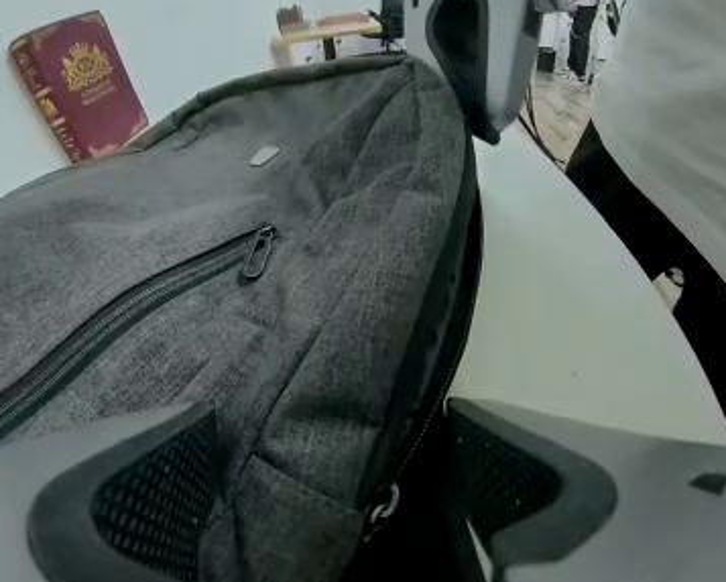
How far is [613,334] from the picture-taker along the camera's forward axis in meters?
0.14

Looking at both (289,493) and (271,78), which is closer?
(289,493)

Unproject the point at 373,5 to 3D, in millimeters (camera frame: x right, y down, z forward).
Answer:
(175, -3213, 2632)

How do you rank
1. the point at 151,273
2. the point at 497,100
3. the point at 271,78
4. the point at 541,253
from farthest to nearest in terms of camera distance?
the point at 271,78 > the point at 541,253 > the point at 497,100 > the point at 151,273

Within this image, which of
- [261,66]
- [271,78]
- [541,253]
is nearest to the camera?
[541,253]

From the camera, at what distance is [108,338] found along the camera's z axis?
0.305ft

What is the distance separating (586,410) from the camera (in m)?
0.12

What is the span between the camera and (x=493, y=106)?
0.15 m

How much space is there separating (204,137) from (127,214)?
142mm

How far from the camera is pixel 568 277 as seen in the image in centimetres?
16.3

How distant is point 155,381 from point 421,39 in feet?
0.79

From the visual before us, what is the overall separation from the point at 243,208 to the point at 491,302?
147 mm

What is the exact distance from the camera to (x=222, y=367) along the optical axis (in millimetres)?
105

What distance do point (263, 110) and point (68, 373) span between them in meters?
0.24

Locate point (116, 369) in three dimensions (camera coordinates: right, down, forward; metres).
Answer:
(-0.086, 0.030, 0.090)

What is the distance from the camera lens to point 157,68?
51.1cm

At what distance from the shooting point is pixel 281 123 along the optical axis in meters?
0.22

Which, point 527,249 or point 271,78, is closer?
point 527,249

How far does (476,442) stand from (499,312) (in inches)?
3.81

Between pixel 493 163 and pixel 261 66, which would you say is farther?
pixel 261 66

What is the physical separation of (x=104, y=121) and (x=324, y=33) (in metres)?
1.64

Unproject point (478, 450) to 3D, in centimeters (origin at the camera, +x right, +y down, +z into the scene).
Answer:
(2.8, 3.8, 6.9)

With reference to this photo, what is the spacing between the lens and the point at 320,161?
17.3cm
